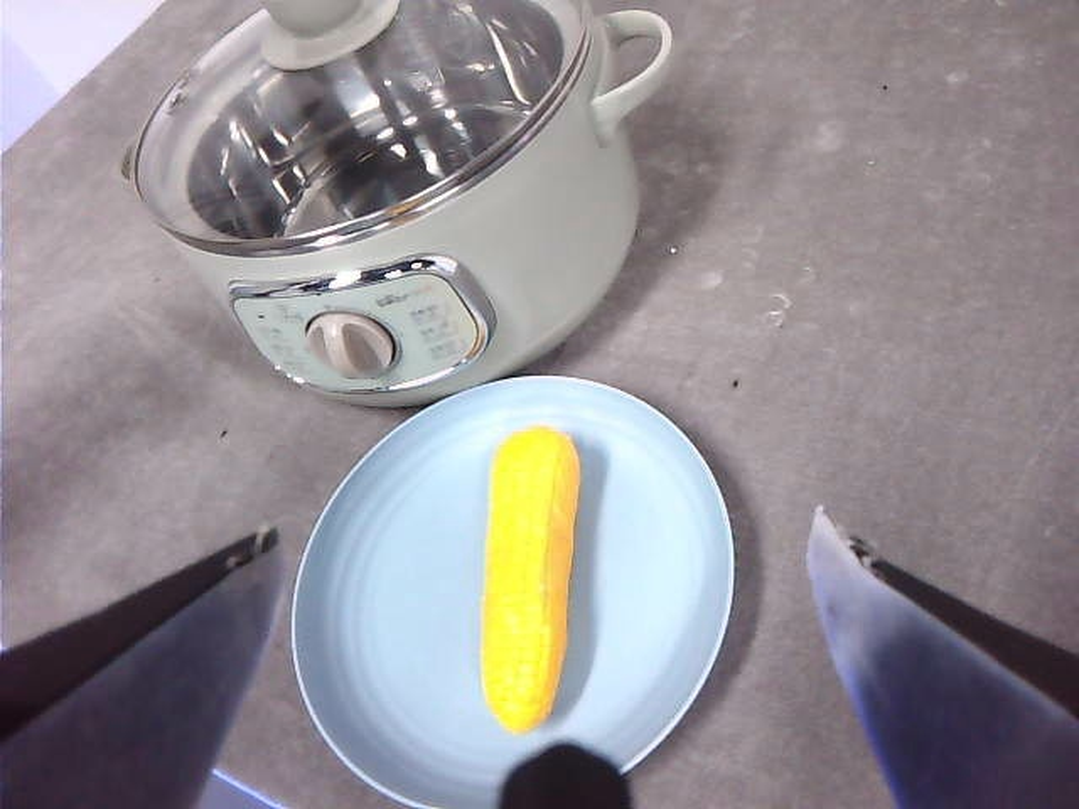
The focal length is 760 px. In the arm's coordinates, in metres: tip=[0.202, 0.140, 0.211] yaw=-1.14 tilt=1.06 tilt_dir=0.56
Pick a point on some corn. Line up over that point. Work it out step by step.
Corn: pixel (528, 573)
Spot straight below the gripper: (669, 799)
Error right in the image ≈ -0.047 m
Error up in the image ≈ 0.078 m
Image right, in the arm's axes = (cos(yaw), sin(yaw)) = (cos(-1.14), sin(-1.14)) = (0.418, -0.909)
Image up, in the arm's axes = (-sin(yaw), cos(yaw)) = (0.909, 0.418)
Move = error right · image right + error up · image up = -0.047 · (0.418, -0.909) + 0.078 · (0.909, 0.418) = (0.051, 0.075) m
Target = tip + move = (0.202, 0.140) + (0.051, 0.075) = (0.253, 0.215) m
Distance to move = √(0.051² + 0.075²) = 0.091 m
Already lined up (within 0.02 m)? 0.091 ≥ 0.02, so no
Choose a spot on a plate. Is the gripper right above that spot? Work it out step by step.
Plate: pixel (656, 557)
Spot straight below the gripper: (669, 799)
Error right in the image ≈ 0.004 m
Error up in the image ≈ 0.095 m
Image right, in the arm's axes = (cos(yaw), sin(yaw)) = (cos(-1.14), sin(-1.14)) = (0.418, -0.909)
Image up, in the arm's axes = (-sin(yaw), cos(yaw)) = (0.909, 0.418)
Move = error right · image right + error up · image up = 0.004 · (0.418, -0.909) + 0.095 · (0.909, 0.418) = (0.088, 0.036) m
Target = tip + move = (0.202, 0.140) + (0.088, 0.036) = (0.290, 0.176) m
Distance to move = √(0.088² + 0.036²) = 0.095 m
Lined up (within 0.02 m)? 0.095 ≥ 0.02, so no
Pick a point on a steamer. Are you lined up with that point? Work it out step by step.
Steamer: pixel (557, 219)
Spot straight below the gripper: (669, 799)
Error right in the image ≈ -0.021 m
Error up in the image ≈ 0.223 m
Image right, in the arm's axes = (cos(yaw), sin(yaw)) = (cos(-1.14), sin(-1.14)) = (0.418, -0.909)
Image up, in the arm's axes = (-sin(yaw), cos(yaw)) = (0.909, 0.418)
Move = error right · image right + error up · image up = -0.021 · (0.418, -0.909) + 0.223 · (0.909, 0.418) = (0.194, 0.112) m
Target = tip + move = (0.202, 0.140) + (0.194, 0.112) = (0.396, 0.252) m
Distance to move = √(0.194² + 0.112²) = 0.224 m
Lined up (within 0.02 m)? 0.224 ≥ 0.02, so no
